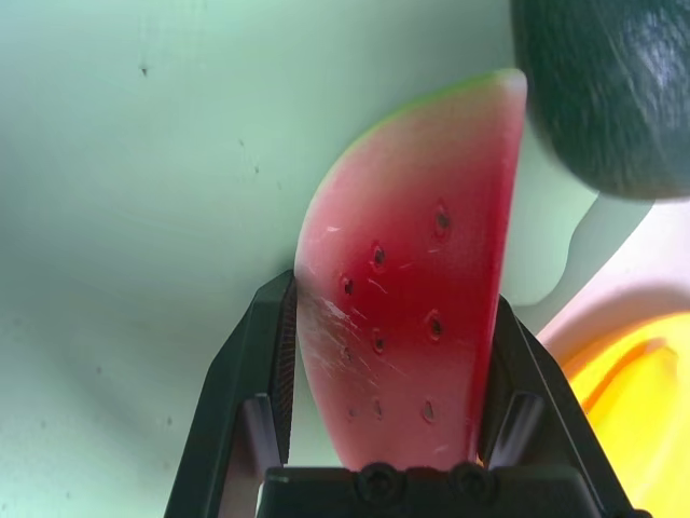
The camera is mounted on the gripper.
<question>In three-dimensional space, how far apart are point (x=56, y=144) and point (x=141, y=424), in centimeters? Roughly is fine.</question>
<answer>9 centimeters</answer>
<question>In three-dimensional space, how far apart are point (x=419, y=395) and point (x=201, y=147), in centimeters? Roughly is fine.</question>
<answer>9 centimeters</answer>
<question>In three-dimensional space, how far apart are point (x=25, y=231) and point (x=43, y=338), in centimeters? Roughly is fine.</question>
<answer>3 centimeters</answer>
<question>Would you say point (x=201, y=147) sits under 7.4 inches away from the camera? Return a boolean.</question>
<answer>True</answer>
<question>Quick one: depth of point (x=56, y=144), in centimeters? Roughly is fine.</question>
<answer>11 centimeters</answer>
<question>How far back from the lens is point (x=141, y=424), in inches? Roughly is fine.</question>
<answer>5 inches</answer>
